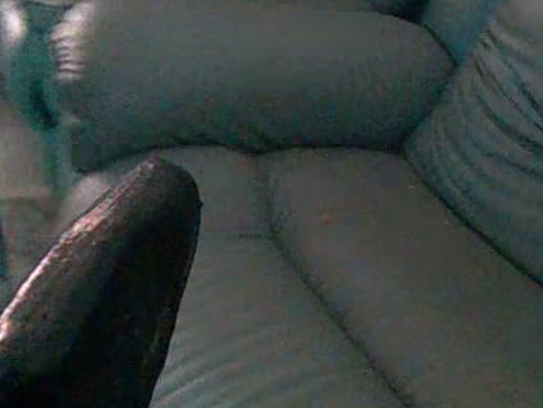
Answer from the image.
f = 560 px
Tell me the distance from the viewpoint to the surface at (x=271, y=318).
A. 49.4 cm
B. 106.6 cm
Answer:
A
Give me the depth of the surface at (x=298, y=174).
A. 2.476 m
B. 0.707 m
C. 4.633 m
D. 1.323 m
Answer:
B
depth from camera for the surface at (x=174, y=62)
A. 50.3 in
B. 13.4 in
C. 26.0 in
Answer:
C
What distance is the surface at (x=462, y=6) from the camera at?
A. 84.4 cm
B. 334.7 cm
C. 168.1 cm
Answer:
A
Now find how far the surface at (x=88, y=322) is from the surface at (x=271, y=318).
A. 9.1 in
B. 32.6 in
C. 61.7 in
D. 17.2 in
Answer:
D
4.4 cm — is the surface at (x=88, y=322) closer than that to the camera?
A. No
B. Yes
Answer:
A
